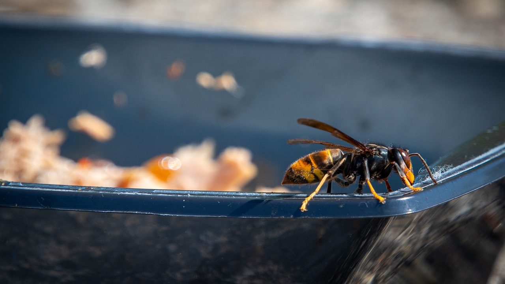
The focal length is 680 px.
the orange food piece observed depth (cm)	14.8
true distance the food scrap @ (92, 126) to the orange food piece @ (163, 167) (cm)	2.1
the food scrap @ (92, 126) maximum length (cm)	1.1
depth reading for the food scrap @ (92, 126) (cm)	15.6
